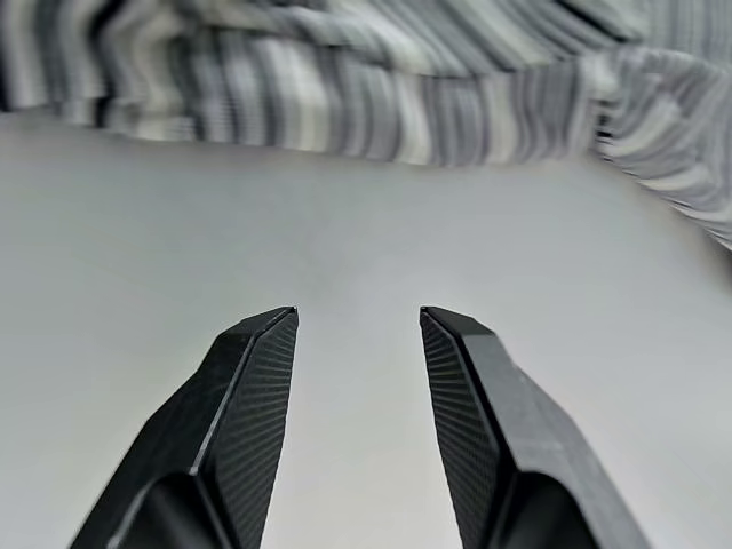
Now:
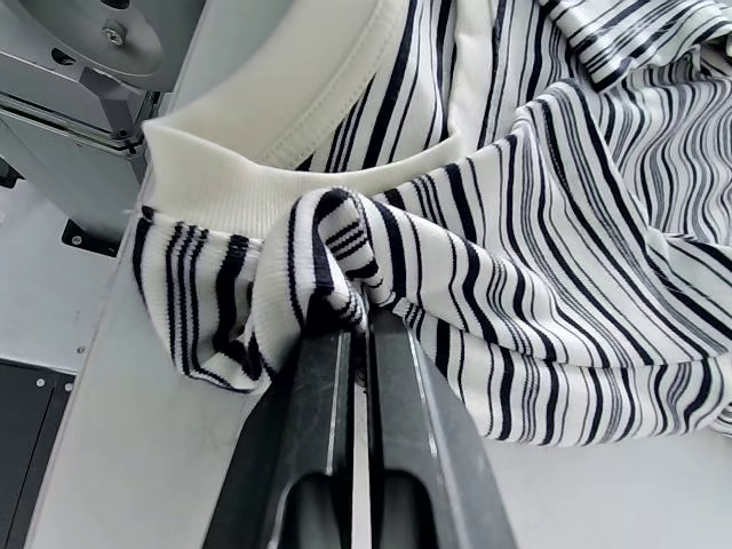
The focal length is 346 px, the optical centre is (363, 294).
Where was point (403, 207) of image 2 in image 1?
out of view
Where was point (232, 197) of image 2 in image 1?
out of view
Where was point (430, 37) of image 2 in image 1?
out of view
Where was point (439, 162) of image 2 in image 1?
out of view
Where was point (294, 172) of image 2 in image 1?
out of view
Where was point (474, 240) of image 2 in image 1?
out of view
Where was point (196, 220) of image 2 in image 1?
out of view
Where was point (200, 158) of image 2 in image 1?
out of view
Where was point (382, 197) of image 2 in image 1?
out of view
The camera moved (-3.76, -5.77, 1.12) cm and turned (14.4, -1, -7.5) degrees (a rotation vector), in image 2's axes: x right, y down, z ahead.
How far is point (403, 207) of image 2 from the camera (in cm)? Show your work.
Match in image 1: out of view, so can't triangulate
Estimated depth: about 11.1 cm
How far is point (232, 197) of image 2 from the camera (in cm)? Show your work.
Match in image 1: out of view, so can't triangulate
Estimated depth: about 9.7 cm
